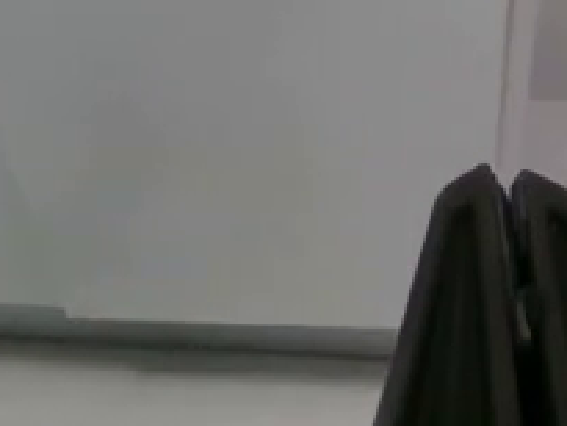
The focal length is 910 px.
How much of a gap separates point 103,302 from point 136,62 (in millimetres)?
271

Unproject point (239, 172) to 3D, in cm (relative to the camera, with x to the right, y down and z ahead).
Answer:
(-3.0, -2.9, 72.0)

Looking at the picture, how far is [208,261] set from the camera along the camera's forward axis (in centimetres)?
79.5

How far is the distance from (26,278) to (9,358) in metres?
0.16

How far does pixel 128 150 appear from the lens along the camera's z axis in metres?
0.73

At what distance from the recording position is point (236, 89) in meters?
0.67

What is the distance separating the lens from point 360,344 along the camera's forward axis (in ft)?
3.06

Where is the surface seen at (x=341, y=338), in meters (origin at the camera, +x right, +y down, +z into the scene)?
(0.064, 0.131, 0.933)

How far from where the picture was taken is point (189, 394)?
36.55 inches

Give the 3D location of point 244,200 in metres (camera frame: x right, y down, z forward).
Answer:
(-0.026, -0.008, 0.739)

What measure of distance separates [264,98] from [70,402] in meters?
0.43

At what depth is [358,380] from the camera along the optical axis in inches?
35.92

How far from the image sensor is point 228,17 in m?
0.63

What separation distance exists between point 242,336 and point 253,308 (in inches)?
5.42

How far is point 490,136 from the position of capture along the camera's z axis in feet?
2.12

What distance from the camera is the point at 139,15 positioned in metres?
0.65
